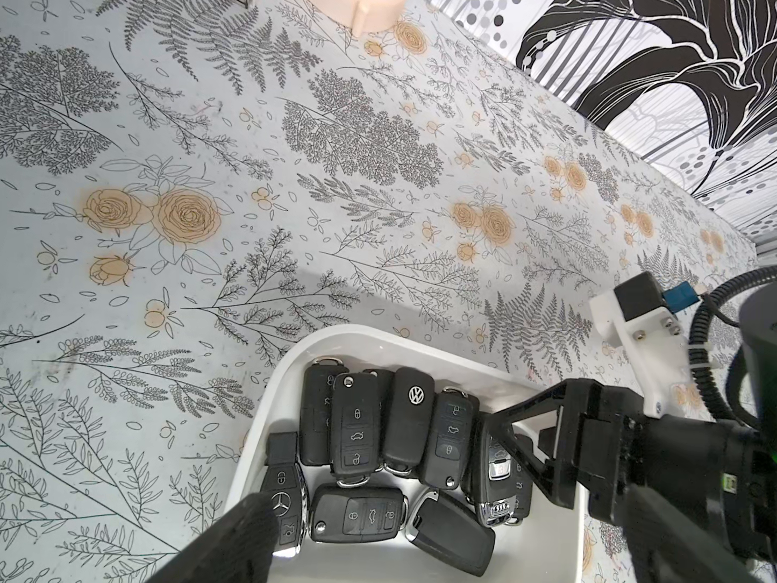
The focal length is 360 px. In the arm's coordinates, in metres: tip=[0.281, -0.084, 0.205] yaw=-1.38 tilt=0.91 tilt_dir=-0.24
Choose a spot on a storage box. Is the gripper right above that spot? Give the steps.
Storage box: at (378, 581)
Spot straight below the gripper: (316, 462)
Gap right in the image ≈ 0.056 m
Gap up in the image ≈ -0.078 m
Image right, in the arm's axes = (cos(yaw), sin(yaw)) = (cos(-1.38), sin(-1.38)) = (0.190, -0.982)
Image up, in the arm's axes = (-sin(yaw), cos(yaw)) = (0.982, 0.190)
Move = gap right × image right + gap up × image up = 0.056 × (0.190, -0.982) + (-0.078) × (0.982, 0.190) = (-0.066, -0.070) m
Goal = tip + move = (0.281, -0.084) + (-0.066, -0.070) = (0.215, -0.154) m
Length of the move = √((-0.066)² + (-0.070)²) = 0.096 m
Lined up (within 0.02 m)? 0.096 ≥ 0.02, so no
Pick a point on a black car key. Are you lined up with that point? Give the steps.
Black car key: at (363, 514)
Spot straight below the gripper: (316, 462)
Gap right in the image ≈ 0.036 m
Gap up in the image ≈ -0.032 m
Image right, in the arm's axes = (cos(yaw), sin(yaw)) = (cos(-1.38), sin(-1.38)) = (0.190, -0.982)
Image up, in the arm's axes = (-sin(yaw), cos(yaw)) = (0.982, 0.190)
Move = gap right × image right + gap up × image up = 0.036 × (0.190, -0.982) + (-0.032) × (0.982, 0.190) = (-0.025, -0.041) m
Goal = tip + move = (0.281, -0.084) + (-0.025, -0.041) = (0.256, -0.125) m
Length of the move = √((-0.025)² + (-0.041)²) = 0.048 m
Lined up (within 0.02 m)? 0.048 ≥ 0.02, so no
